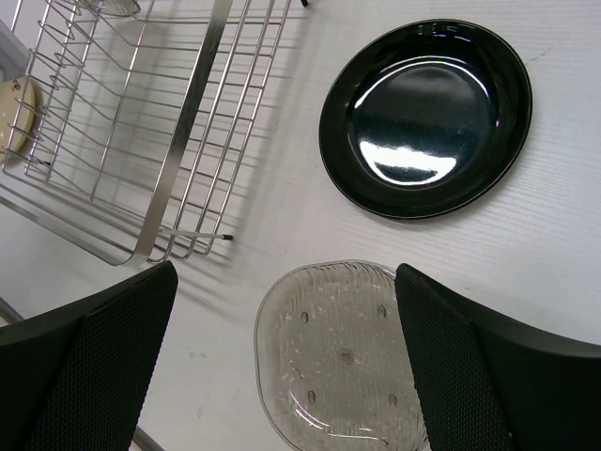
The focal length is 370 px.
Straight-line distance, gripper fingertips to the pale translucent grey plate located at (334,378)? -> About 6.9 in
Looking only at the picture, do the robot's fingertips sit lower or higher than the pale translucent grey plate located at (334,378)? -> Higher
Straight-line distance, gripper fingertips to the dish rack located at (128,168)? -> About 14.5 in
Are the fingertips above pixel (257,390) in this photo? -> Yes
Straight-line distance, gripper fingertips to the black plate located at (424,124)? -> About 7.2 in
